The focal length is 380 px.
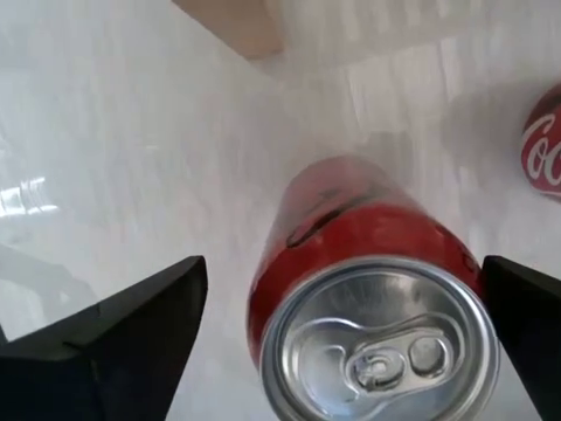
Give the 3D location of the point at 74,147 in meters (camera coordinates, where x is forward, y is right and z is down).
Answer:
(0.205, -0.106, -0.032)

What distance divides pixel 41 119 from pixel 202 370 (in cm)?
16.2

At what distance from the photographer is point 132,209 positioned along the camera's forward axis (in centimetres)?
21.0

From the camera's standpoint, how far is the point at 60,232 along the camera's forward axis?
0.217 metres

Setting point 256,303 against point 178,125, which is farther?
point 178,125

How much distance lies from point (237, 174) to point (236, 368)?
11.6 centimetres

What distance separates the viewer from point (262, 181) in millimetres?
200

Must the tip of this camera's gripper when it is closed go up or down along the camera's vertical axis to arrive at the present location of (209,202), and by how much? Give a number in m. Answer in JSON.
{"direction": "up", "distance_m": 0.022}

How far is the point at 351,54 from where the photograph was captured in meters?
0.181

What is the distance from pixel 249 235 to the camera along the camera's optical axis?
0.208m

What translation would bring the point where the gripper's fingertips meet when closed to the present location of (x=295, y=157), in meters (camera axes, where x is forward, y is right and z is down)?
(0.088, -0.013, -0.045)

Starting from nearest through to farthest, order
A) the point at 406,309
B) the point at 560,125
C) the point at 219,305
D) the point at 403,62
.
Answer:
1. the point at 406,309
2. the point at 560,125
3. the point at 403,62
4. the point at 219,305

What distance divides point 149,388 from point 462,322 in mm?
69

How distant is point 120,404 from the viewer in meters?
0.068

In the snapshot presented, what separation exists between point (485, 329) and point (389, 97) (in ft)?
0.427

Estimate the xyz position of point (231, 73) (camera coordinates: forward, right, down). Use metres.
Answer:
(0.189, -0.023, -0.067)

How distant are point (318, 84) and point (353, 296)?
12.9 centimetres

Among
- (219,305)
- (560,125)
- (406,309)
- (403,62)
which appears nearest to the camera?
(406,309)

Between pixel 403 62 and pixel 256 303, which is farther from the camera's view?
pixel 403 62

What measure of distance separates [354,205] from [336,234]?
0.013 meters

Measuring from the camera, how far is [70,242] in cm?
21.8

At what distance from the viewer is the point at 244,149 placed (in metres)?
0.197

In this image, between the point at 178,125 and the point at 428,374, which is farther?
the point at 178,125

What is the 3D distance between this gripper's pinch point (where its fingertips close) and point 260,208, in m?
0.102

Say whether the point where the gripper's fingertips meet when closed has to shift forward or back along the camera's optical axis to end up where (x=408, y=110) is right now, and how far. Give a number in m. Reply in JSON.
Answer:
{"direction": "forward", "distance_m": 0.077}

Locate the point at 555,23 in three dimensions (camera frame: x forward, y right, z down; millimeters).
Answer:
(168, 132, -89)

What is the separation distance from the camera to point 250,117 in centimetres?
19.3
